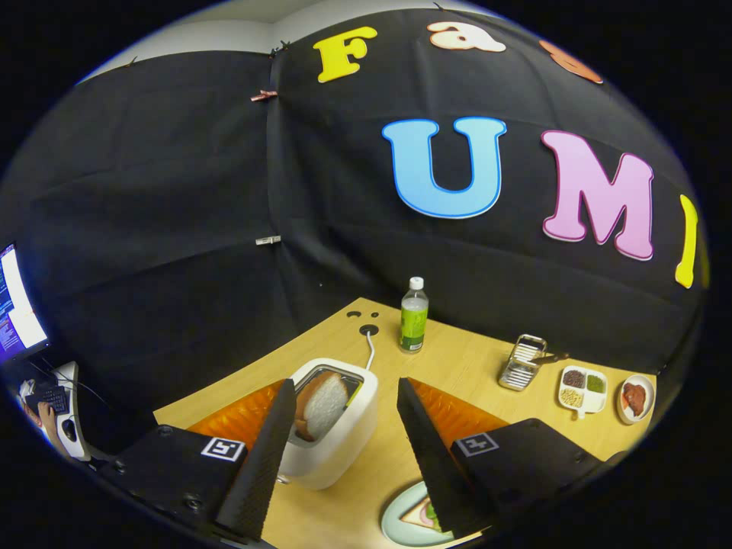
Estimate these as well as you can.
### The surface at (408, 245) — depth, in millimetres?
705 mm.

### Hey, which is nearer the camera, the metal rack at (521, 362) or the wooden table at (462, 359)?
The metal rack.

### What depth would a depth sensor at the camera report for the surface at (370, 379), in millimetres?
297 mm.

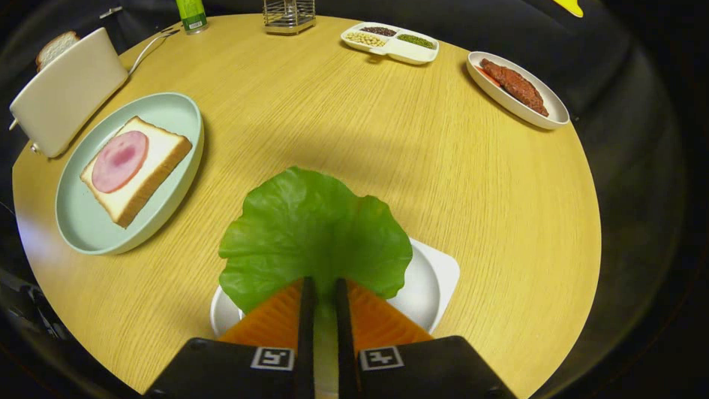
### The greens at (313, 235) — depth, in millimetres?
153 mm.

### Hey, which is nearer the camera, the surface at (529, 141) or the divided dish at (389, 42)?
The surface at (529, 141).

### What depth would a depth sensor at the camera report for the white tray at (431, 284), in millimetres?
161 mm.

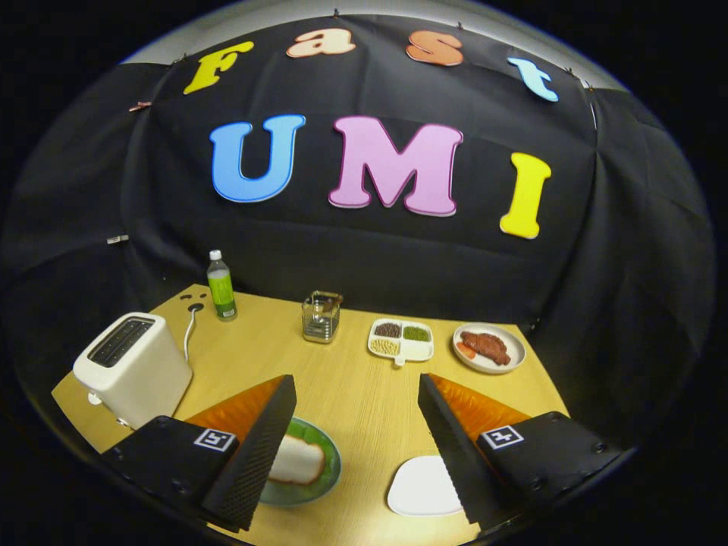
### The surface at (334, 218) — depth, in millimetres?
661 mm.

### Hey, which is nearer the camera, the bread at (298, 461) or the surface at (258, 416)?
The surface at (258, 416).

### What depth would a depth sensor at the camera report for the surface at (378, 261), in millimetres?
695 mm.

